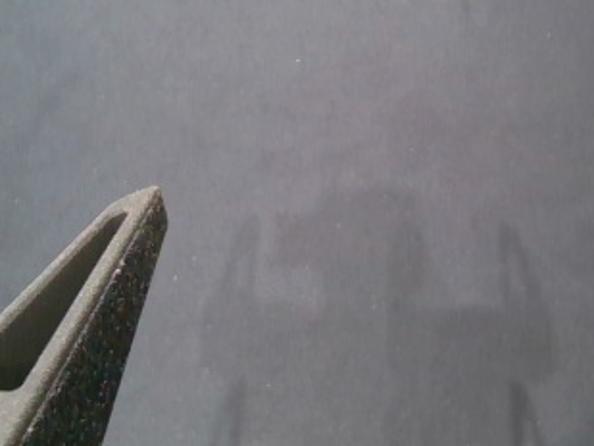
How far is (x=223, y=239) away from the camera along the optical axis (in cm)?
26.6

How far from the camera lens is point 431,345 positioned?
240 mm

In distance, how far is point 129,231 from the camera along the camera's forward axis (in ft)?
0.354

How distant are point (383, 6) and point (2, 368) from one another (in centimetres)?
27.0

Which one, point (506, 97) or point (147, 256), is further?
point (506, 97)

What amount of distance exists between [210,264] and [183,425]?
2.54 inches

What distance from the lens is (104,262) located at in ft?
0.329

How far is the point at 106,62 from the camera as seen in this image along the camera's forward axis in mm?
309

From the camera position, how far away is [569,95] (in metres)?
0.280

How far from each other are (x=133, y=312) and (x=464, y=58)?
233 mm

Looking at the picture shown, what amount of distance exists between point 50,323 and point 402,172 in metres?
0.200

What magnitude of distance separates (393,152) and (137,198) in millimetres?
175

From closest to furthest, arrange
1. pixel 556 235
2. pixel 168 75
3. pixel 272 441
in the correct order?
pixel 272 441, pixel 556 235, pixel 168 75

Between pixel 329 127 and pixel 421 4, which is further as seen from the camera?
pixel 421 4

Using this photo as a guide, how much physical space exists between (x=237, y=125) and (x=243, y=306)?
8.5 cm

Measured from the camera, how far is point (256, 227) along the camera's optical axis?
0.877 ft

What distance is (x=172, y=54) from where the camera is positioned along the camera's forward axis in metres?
0.307

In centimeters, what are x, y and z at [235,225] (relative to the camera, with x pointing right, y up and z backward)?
(-2.5, -0.1, -26.8)

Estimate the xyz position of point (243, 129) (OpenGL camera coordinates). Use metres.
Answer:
(-0.024, 0.042, -0.287)

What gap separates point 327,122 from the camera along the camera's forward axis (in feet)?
0.935

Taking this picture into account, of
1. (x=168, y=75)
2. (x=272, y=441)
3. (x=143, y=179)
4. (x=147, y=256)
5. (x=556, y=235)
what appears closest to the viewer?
(x=147, y=256)

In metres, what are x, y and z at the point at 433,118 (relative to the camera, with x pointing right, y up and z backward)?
(0.063, 0.048, -0.281)

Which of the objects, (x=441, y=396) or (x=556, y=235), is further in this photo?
(x=556, y=235)
